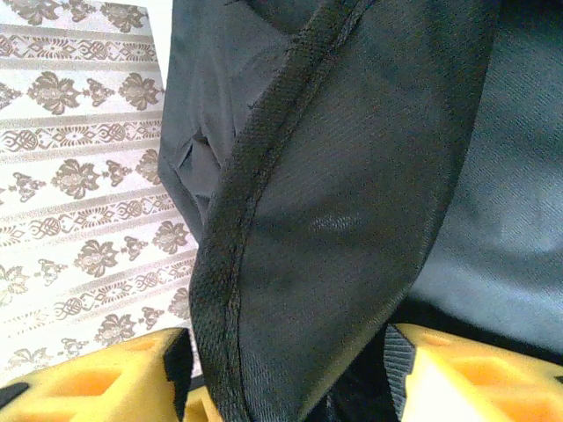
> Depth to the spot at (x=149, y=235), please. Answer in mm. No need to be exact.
660
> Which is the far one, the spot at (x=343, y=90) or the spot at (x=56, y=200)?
spot at (x=56, y=200)
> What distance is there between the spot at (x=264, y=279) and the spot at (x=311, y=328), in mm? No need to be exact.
16
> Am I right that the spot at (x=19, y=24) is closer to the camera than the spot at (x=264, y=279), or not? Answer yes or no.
No
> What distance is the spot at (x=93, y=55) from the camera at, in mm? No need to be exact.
591
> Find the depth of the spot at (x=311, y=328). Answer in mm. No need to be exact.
80
